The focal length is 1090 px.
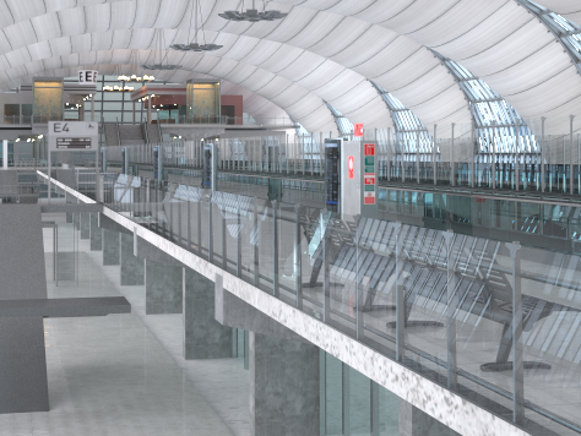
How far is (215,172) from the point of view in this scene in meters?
34.8

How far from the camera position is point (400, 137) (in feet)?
84.6

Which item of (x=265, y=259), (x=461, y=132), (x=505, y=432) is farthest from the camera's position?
(x=461, y=132)

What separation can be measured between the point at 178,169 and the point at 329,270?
39142 millimetres

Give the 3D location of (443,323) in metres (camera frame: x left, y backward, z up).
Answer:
(-1.03, -7.49, -0.71)

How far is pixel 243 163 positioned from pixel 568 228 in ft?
91.4

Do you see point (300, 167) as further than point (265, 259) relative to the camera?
Yes

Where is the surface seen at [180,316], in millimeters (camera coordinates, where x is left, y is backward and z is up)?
(4475, -44408, -3997)

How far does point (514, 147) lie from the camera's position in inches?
793

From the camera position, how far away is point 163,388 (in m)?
30.5

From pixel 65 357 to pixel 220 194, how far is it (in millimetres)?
21563

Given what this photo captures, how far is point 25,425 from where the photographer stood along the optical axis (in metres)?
26.3

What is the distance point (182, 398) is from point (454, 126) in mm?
11324

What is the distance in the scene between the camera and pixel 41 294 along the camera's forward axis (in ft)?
90.2

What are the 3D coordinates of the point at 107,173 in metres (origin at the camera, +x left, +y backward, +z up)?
(5.34, -31.44, 1.30)

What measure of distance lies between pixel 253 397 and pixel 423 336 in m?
18.3

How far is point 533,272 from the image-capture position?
621cm

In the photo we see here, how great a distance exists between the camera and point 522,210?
16575mm

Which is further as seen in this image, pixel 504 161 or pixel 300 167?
pixel 300 167

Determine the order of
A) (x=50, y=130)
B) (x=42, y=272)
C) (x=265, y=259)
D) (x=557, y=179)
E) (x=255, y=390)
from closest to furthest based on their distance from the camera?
(x=265, y=259), (x=557, y=179), (x=255, y=390), (x=42, y=272), (x=50, y=130)

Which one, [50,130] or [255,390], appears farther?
[50,130]

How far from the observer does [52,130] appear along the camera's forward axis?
111 feet

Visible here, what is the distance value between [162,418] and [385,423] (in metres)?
7.51
